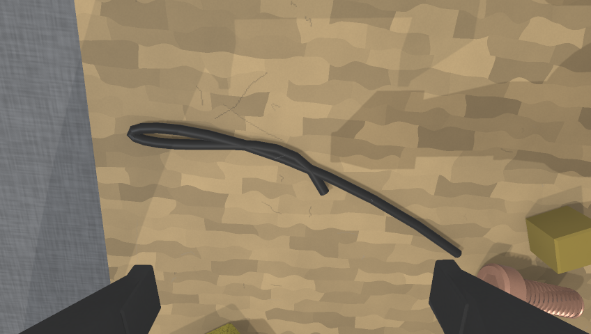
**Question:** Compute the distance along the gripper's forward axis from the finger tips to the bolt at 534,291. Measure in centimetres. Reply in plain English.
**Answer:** The axial distance from the jaws to the bolt at 534,291 is 8cm.

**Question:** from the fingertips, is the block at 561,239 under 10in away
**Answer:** Yes.

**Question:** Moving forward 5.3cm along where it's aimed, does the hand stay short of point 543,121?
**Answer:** Yes.

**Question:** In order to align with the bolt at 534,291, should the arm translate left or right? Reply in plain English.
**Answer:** Horizontally, the bolt at 534,291 is offset from the gripper to the right.

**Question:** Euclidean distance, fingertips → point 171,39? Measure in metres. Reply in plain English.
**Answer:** Measured from the fingertips, point 171,39 is 0.14m away.

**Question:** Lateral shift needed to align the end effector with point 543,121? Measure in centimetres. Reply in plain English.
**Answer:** The left/right gap between the gripper fingers and point 543,121 measures 15cm right.

